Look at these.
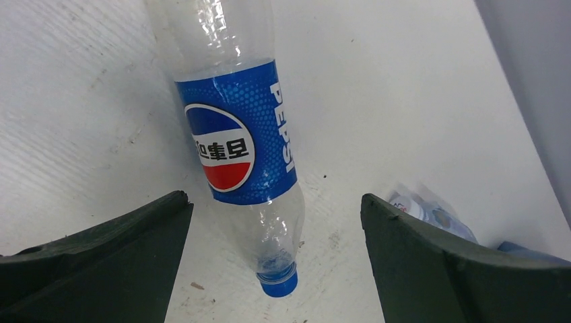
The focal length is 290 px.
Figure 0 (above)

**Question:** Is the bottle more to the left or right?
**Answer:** right

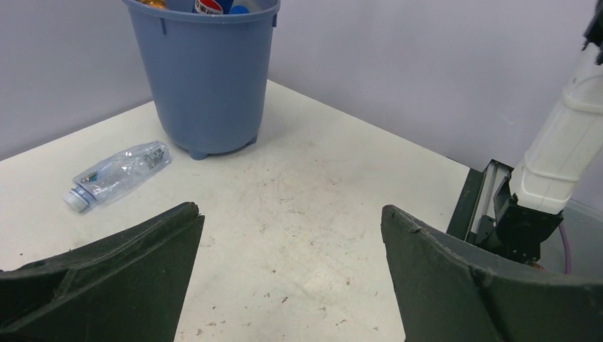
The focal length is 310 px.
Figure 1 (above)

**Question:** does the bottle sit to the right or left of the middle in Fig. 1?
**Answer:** left

